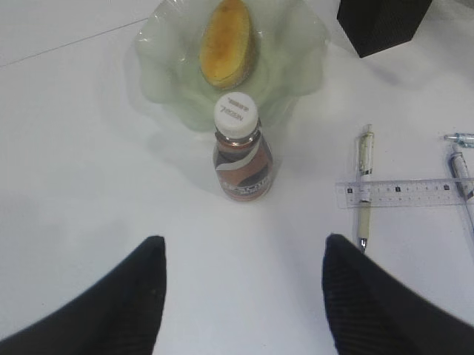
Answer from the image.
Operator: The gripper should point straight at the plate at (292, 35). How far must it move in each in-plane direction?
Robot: Shift it 6.2 centimetres right and 6.1 centimetres up.
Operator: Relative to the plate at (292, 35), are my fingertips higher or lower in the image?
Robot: The fingertips are lower in the image.
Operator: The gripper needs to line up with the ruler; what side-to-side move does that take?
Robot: Roughly 20.6 centimetres right.
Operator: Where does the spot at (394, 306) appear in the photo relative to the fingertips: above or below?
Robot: The spot at (394, 306) appears below the fingertips in the photo.
